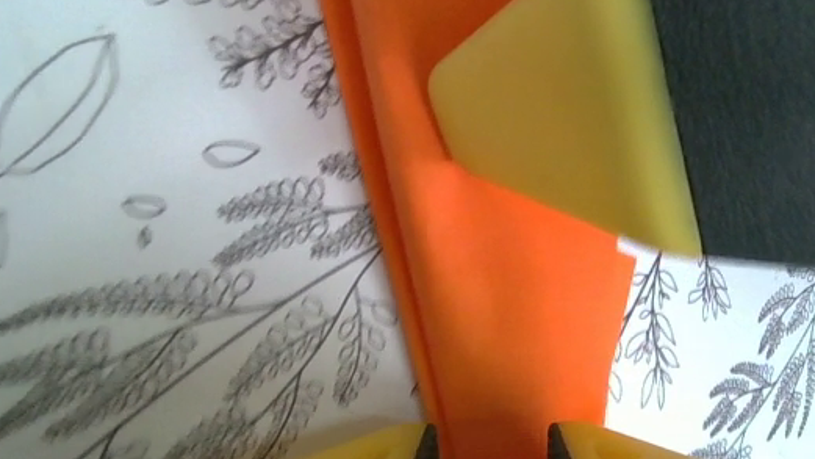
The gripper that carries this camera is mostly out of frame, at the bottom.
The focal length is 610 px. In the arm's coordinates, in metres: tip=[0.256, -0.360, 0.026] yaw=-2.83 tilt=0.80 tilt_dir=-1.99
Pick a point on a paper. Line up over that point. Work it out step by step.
Paper: pixel (509, 320)
Spot straight below the gripper: (467, 438)
Offset right in the picture ≈ 0.007 m
Offset up in the picture ≈ 0.020 m
Picture right, in the arm's axes = (cos(yaw), sin(yaw)) = (cos(-2.83), sin(-2.83)) = (-0.952, -0.307)
Picture up, in the arm's axes = (-sin(yaw), cos(yaw)) = (0.307, -0.952)
Move = offset right * picture right + offset up * picture up = 0.007 * (-0.952, -0.307) + 0.020 * (0.307, -0.952) = (-0.001, -0.021) m
Target = tip + move = (0.256, -0.360) + (-0.001, -0.021) = (0.255, -0.381) m
Length of the move = sqrt((-0.001)^2 + (-0.021)^2) = 0.021 m
Lined up already (within 0.02 m)? 0.021 >= 0.02, so no
